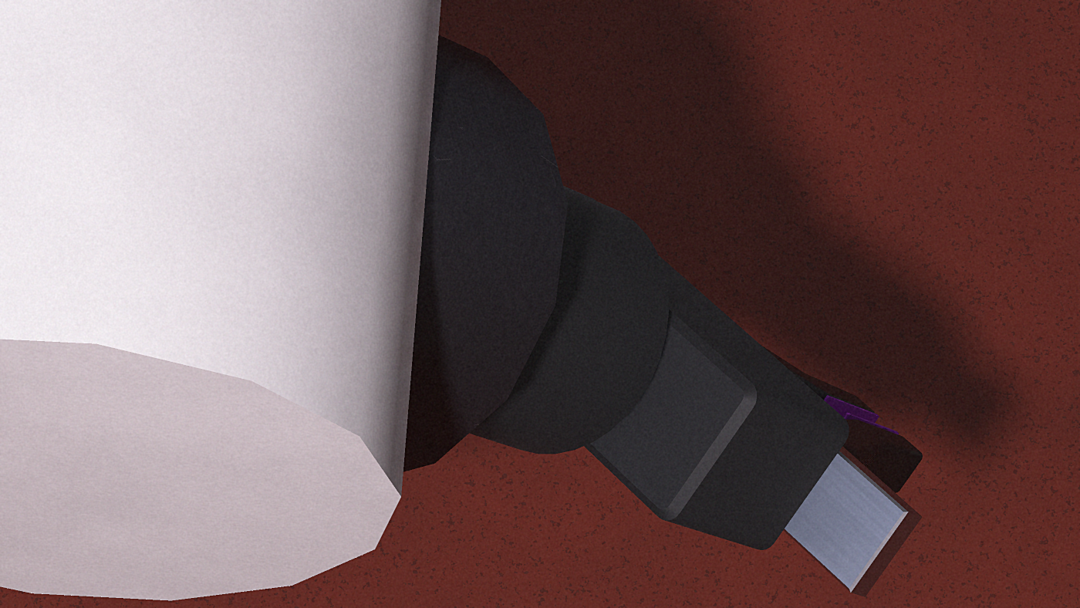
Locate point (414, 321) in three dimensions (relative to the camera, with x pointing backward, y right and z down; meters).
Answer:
(-0.530, -0.019, 0.003)

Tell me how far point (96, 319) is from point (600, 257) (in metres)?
0.151

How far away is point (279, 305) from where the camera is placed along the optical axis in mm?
491

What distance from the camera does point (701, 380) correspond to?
0.618 m

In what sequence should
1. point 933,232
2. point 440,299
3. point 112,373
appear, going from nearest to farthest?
1. point 112,373
2. point 440,299
3. point 933,232

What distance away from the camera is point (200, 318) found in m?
0.482

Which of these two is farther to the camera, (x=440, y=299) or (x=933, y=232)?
(x=933, y=232)

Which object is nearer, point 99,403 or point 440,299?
point 99,403

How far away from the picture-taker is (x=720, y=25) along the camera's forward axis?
98.1 centimetres

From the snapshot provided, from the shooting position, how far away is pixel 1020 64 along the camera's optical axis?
97.6cm

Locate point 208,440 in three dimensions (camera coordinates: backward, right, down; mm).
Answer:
(-502, -48, 20)

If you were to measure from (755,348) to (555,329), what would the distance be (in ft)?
0.201

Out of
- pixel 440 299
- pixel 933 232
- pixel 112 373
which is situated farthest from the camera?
pixel 933 232

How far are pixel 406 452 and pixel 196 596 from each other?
42 millimetres

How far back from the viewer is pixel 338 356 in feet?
1.634

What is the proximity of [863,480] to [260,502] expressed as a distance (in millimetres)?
150

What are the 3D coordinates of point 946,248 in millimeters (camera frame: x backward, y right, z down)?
(-951, 112, -15)

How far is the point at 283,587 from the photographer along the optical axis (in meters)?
0.908

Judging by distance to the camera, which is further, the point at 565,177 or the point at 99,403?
the point at 565,177

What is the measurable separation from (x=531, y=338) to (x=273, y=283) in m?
0.089

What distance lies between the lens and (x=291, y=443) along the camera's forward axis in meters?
0.501

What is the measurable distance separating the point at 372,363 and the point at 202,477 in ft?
0.106

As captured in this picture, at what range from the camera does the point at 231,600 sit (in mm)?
906
